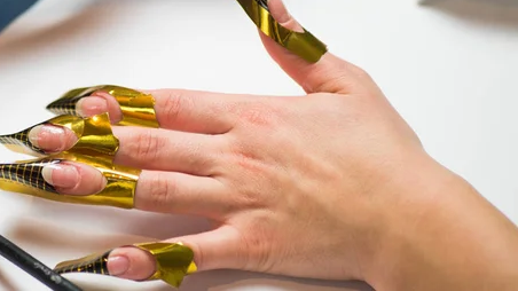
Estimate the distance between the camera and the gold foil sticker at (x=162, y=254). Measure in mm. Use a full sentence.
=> In camera coordinates, the gold foil sticker at (x=162, y=254) has a depth of 366 mm.
